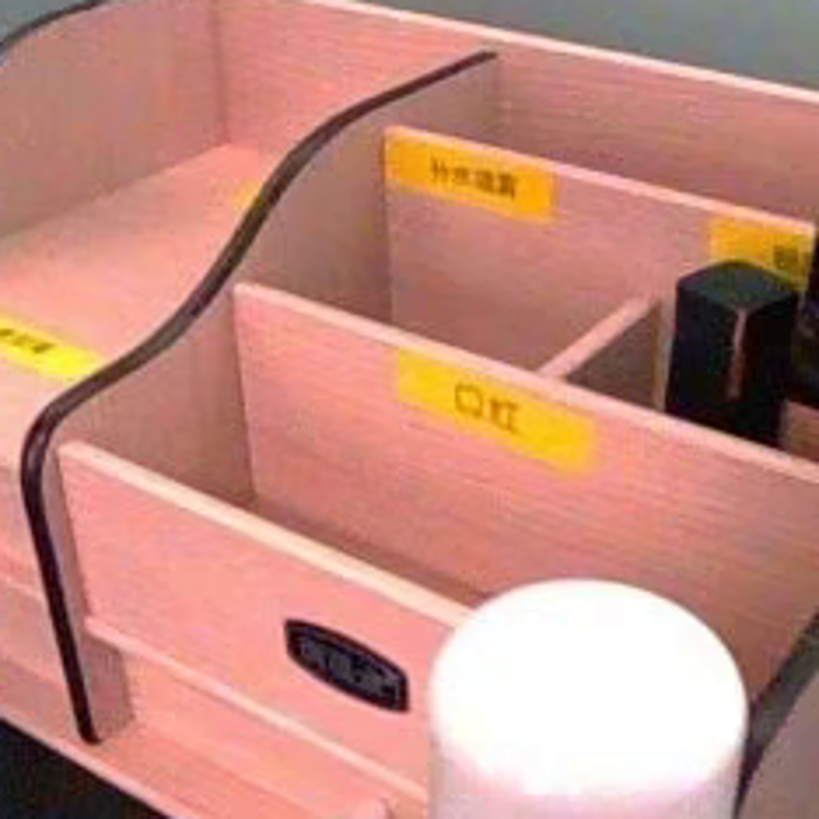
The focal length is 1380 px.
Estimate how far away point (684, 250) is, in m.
0.317
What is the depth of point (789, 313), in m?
0.279
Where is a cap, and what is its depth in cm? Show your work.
Pixel: (586, 691)
Opposite edges: (433, 759), (738, 766)
Apparent size = sqrt((738 - 433)^2 + (766 - 759)^2) = 305 px
True size: about 3.2 cm
Distance from the camera = focal length * true size / apparent size = 1380 * 3.2 / 305 = 14.5 cm
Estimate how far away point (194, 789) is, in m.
0.322
